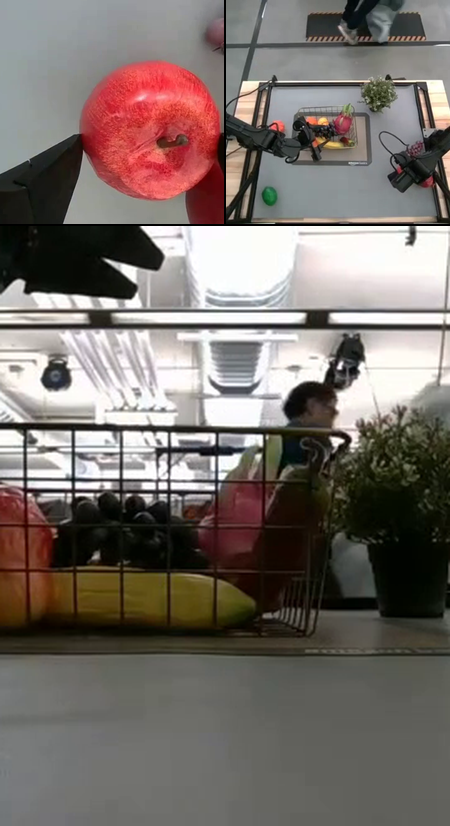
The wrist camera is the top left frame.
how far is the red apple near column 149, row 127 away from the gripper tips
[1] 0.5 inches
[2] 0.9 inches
[2]

